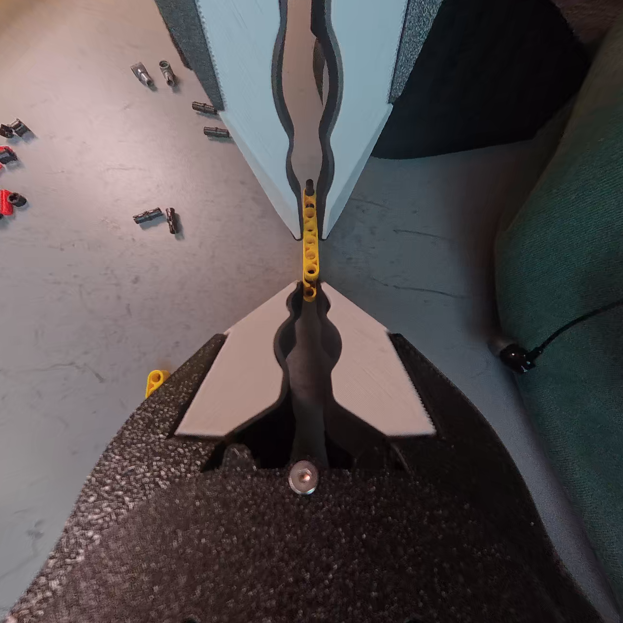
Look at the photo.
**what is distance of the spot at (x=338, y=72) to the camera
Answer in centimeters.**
9.0 centimeters

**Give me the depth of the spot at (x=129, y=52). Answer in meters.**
0.191 meters

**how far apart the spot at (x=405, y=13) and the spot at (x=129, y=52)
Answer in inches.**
8.6 inches

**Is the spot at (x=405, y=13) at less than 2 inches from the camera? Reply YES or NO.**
NO

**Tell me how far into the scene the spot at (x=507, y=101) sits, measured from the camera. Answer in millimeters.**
166 millimeters

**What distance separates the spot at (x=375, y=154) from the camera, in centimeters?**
17.5 centimeters

